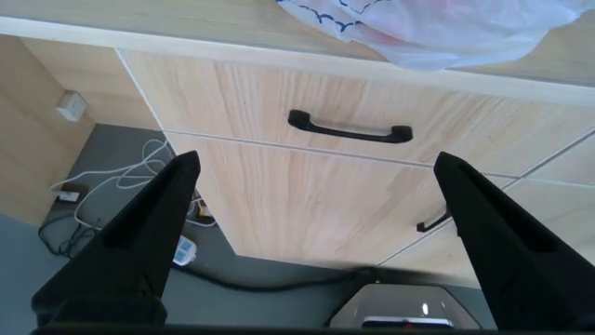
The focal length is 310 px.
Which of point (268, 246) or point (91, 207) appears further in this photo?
point (91, 207)

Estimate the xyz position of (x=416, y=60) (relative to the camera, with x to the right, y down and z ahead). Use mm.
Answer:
(92, -87, 235)

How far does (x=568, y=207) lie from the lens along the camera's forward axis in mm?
426

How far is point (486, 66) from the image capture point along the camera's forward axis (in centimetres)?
24.5

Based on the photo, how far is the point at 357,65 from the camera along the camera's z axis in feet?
0.824

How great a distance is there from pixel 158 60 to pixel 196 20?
0.054 metres

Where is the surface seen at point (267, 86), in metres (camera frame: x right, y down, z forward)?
(-0.027, -0.081, 0.286)

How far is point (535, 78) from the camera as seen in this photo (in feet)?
0.798

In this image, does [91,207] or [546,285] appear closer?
[546,285]

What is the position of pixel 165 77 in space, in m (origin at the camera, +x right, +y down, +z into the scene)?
(-0.125, -0.091, 0.292)

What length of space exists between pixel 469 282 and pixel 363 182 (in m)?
0.726

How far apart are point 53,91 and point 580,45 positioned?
1.280 metres

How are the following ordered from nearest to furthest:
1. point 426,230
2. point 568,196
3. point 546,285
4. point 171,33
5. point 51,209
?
point 546,285 < point 171,33 < point 568,196 < point 426,230 < point 51,209

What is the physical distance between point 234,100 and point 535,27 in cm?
25.0

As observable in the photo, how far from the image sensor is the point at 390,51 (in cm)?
23.5

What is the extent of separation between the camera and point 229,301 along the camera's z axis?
96.2 cm

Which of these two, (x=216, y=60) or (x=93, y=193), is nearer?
(x=216, y=60)

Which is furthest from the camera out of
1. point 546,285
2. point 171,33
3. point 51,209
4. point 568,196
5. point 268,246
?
point 51,209

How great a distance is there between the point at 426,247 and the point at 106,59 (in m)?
1.017

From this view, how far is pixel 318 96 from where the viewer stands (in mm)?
291

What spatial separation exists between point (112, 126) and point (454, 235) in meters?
1.219

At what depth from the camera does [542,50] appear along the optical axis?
0.256 metres

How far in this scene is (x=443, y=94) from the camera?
268 millimetres
